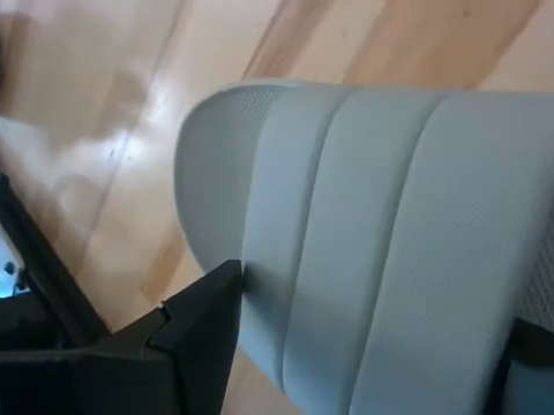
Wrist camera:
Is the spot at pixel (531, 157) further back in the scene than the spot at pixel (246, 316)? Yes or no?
no

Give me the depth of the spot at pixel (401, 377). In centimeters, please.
7.6

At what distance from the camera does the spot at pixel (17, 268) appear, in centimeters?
24.8

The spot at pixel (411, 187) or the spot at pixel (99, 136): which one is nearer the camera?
spot at pixel (411, 187)

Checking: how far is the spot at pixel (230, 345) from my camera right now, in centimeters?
8.8

